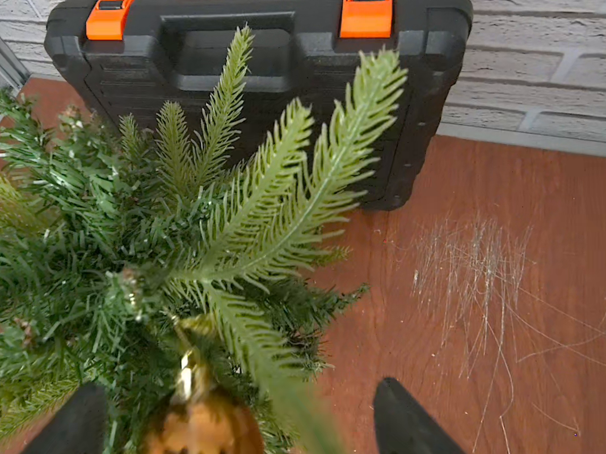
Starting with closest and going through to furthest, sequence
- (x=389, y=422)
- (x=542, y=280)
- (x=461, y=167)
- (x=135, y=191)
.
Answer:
(x=389, y=422) < (x=135, y=191) < (x=542, y=280) < (x=461, y=167)

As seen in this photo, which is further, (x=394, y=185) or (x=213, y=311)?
(x=394, y=185)

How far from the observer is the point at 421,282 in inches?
19.33

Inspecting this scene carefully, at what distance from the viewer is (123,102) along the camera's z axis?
372 mm

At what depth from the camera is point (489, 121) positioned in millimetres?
589

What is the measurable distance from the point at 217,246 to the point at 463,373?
38.2 centimetres

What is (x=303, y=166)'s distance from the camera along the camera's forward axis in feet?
0.427

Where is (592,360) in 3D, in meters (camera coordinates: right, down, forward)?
(0.286, 0.122, 0.458)

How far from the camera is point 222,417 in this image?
0.420 feet

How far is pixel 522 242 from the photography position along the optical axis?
0.505 meters

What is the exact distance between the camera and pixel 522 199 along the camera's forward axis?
0.527 metres

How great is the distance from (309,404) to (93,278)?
10.2 centimetres

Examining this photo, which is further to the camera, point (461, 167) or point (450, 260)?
point (461, 167)

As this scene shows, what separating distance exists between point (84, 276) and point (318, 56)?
227 millimetres

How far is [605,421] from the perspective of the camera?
439 mm

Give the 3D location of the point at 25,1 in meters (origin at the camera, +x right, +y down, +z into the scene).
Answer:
(-0.479, -0.362, 0.561)

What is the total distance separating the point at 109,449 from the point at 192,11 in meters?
0.301

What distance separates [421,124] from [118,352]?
302mm

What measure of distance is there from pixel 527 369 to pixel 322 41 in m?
0.380

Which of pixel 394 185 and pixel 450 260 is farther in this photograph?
pixel 450 260

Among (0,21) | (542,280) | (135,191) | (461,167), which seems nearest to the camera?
(135,191)

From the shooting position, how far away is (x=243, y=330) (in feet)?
0.491

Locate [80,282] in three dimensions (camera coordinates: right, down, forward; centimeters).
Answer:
(-9.6, 2.2, 15.4)
